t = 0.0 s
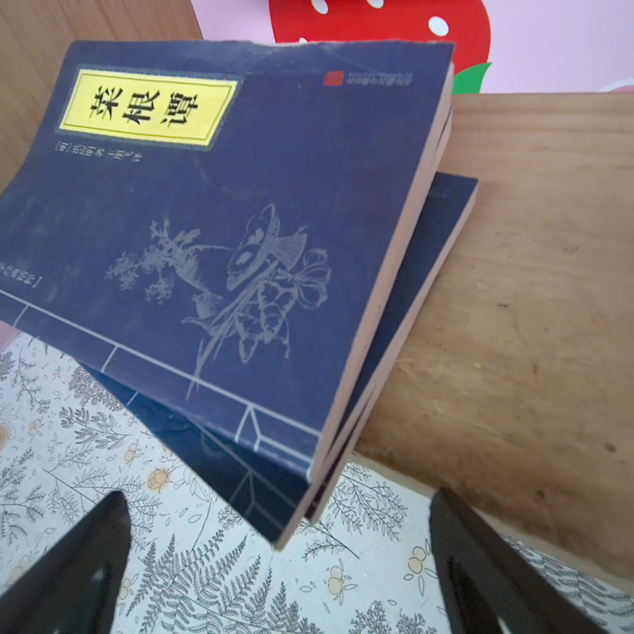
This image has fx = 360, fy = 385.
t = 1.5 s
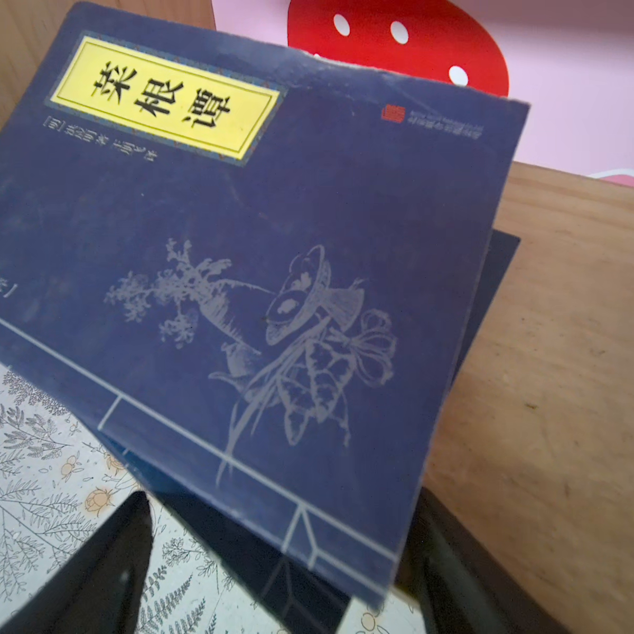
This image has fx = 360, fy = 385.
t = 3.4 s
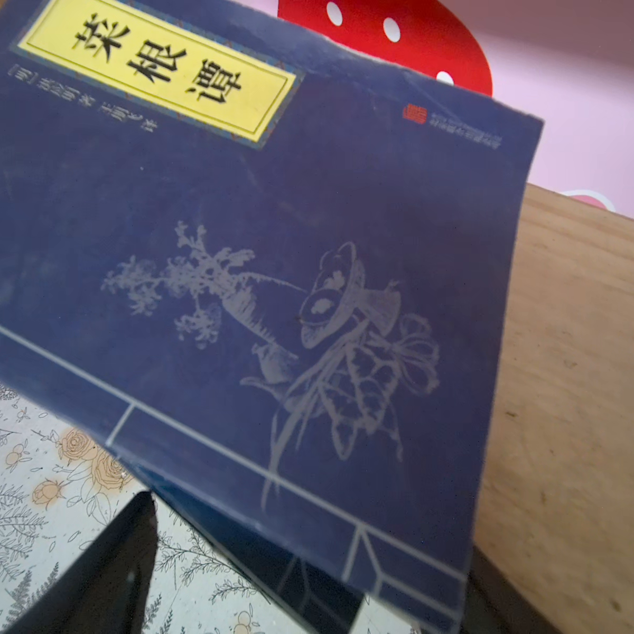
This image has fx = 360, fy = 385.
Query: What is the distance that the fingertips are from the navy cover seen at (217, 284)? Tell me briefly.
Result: Around 6.0 centimetres to the navy cover seen at (217, 284).
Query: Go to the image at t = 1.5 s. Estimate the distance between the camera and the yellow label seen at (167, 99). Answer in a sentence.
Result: Its depth is about 13.2 centimetres.
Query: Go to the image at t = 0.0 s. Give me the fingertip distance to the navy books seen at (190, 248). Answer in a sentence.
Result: I estimate 7.9 centimetres.
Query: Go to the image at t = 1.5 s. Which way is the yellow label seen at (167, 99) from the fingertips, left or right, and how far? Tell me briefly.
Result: 4.3 centimetres left, more or less.
